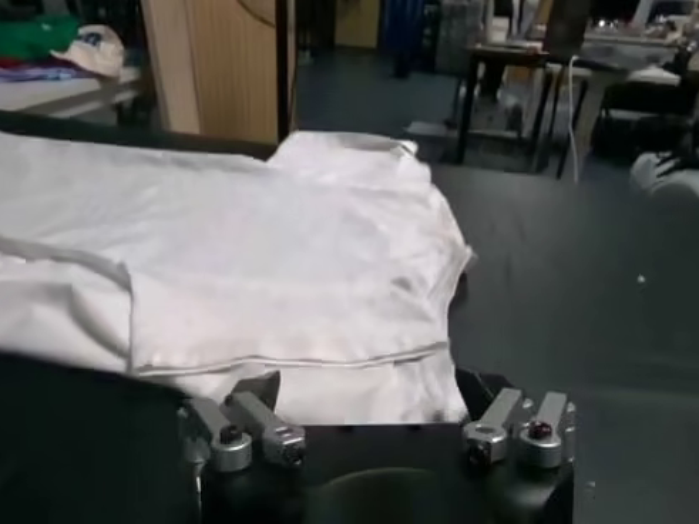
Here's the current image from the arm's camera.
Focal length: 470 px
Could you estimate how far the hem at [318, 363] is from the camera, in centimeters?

26.5 cm

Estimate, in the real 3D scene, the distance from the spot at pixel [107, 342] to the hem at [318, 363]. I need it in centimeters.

12.4 cm

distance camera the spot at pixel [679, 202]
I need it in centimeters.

51.3 cm

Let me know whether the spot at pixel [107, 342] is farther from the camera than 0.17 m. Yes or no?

yes

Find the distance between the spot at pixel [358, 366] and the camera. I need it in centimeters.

26.5 cm

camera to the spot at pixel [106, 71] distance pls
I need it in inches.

38.1 in

